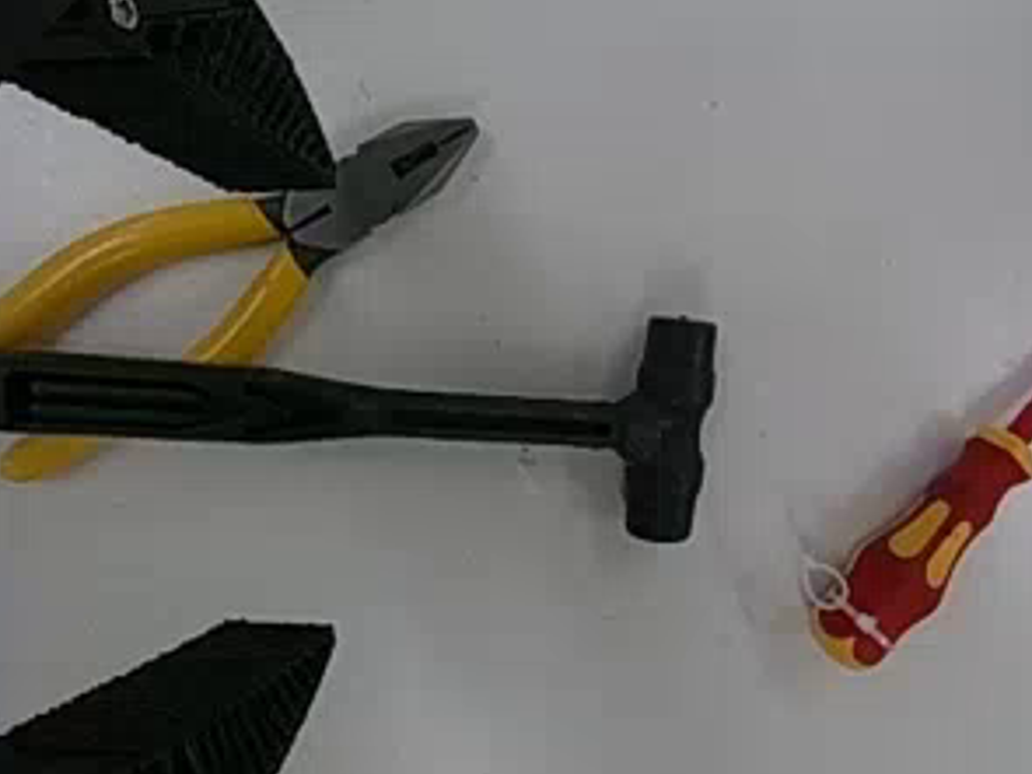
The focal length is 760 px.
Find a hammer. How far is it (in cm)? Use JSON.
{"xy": [50, 394], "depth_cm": 18.5}
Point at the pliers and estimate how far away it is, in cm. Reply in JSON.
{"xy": [397, 173], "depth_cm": 21.3}
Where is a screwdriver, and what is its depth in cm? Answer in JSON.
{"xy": [876, 600], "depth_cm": 25.4}
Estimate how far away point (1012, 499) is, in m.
0.293
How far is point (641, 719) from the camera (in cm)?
27.3
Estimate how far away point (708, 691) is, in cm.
27.7
